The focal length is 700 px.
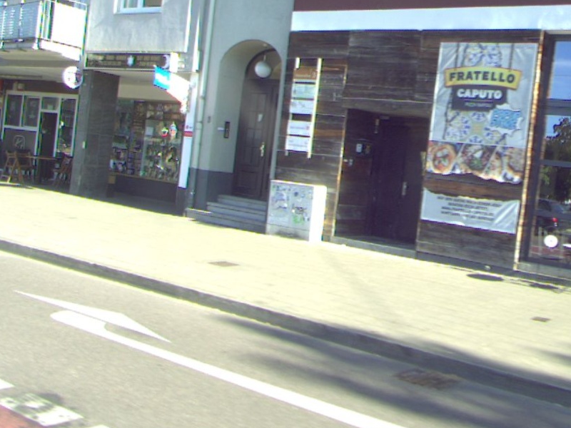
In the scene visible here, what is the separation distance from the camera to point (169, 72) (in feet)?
53.2

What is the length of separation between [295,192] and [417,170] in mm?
2402

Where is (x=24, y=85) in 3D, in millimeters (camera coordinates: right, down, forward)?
(-8589, -4195, 25451)

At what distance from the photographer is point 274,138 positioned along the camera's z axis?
15603 mm

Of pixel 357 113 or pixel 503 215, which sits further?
pixel 357 113

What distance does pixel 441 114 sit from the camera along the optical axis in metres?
12.0

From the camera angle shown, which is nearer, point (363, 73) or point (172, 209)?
point (363, 73)

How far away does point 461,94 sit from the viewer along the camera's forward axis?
38.2 feet

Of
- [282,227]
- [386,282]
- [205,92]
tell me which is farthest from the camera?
[205,92]

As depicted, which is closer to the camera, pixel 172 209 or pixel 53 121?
pixel 172 209

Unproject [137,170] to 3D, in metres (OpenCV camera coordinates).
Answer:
(-4.20, -1.24, 21.56)

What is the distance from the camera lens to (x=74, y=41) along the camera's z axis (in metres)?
18.6

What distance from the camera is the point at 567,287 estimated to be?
1040cm

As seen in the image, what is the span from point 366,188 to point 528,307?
570cm

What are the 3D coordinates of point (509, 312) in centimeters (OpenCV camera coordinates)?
(277, 117, 840)

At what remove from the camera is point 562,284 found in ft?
34.4

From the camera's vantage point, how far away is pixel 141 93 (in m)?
21.5

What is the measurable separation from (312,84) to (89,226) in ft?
15.7

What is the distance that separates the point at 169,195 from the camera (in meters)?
20.6

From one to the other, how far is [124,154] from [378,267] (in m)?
12.6

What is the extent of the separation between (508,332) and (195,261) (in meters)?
4.68

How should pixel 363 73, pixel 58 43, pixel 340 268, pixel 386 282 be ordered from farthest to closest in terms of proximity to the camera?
pixel 58 43 → pixel 363 73 → pixel 340 268 → pixel 386 282

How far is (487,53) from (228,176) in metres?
7.04
